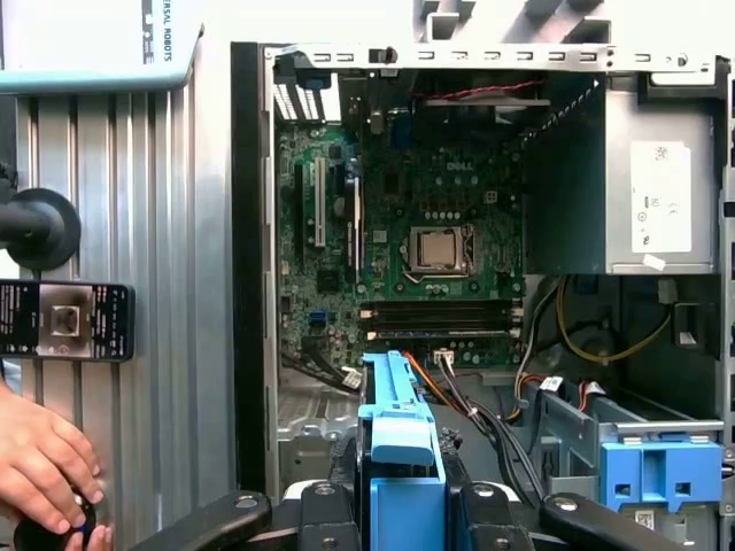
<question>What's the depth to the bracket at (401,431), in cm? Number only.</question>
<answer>13.4</answer>
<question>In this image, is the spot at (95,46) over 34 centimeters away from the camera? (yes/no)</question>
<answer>Yes</answer>
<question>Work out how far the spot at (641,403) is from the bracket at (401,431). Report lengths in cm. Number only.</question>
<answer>33.9</answer>
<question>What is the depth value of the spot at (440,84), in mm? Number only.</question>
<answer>310</answer>
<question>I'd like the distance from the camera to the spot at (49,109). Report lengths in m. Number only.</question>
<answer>0.459</answer>
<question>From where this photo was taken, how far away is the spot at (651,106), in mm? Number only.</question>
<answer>316</answer>
